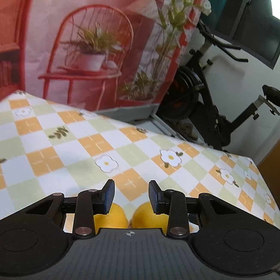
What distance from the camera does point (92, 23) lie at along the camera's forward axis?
53.2 cm

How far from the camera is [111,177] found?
27.1 centimetres

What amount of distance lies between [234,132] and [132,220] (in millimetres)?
1385

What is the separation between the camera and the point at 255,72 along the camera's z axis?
99.8cm

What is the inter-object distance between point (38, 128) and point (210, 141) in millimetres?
1179

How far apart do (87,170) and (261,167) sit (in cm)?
88.4

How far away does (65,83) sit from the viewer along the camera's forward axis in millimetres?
660

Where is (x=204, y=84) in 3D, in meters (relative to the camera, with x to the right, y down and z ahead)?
(0.499, -0.427, 1.127)

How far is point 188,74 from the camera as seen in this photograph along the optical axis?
1163mm

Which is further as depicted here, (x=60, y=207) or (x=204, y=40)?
(x=204, y=40)

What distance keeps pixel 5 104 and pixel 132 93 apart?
80.3 cm

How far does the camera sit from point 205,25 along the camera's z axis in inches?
39.01

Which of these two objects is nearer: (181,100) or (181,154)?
(181,154)

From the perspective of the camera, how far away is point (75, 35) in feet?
1.726

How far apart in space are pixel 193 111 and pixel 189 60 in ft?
1.404

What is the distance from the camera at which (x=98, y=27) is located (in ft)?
1.845

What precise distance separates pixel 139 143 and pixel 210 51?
1.363 meters

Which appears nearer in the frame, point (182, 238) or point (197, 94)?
point (182, 238)

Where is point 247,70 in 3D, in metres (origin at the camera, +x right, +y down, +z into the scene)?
(0.910, -0.586, 1.047)

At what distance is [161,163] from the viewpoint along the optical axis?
0.345 meters

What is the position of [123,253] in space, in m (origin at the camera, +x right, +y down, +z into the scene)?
(-0.005, 0.040, 0.047)

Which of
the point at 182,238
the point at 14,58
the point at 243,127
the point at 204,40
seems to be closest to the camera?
the point at 182,238

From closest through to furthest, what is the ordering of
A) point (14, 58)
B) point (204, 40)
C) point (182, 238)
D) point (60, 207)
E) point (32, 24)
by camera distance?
point (182, 238), point (60, 207), point (32, 24), point (14, 58), point (204, 40)
